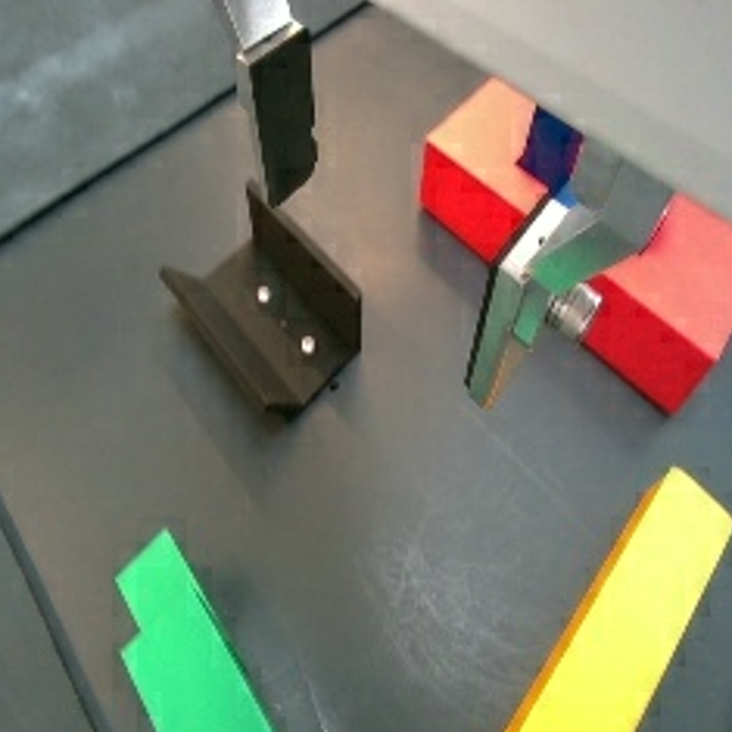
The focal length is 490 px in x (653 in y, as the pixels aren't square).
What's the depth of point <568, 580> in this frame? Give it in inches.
11.5 in
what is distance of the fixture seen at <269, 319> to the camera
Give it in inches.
14.3 in
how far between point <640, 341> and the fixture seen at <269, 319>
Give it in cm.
25.9 cm
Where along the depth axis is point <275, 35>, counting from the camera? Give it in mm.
153 mm
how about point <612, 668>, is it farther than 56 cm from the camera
No
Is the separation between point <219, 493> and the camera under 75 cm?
Yes
